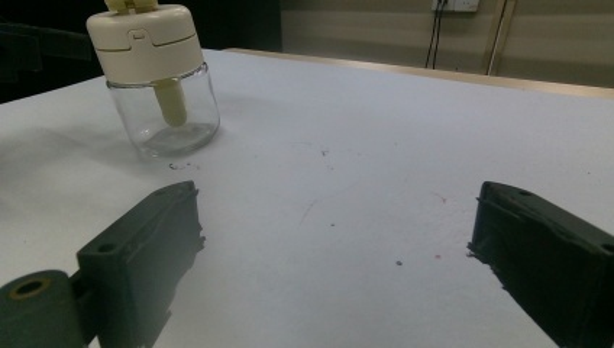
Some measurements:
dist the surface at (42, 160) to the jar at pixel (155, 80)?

Straight line: 6.2 inches.

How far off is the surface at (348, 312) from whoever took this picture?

It's about 5.9 inches away.

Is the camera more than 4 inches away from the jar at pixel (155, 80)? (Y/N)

Y.

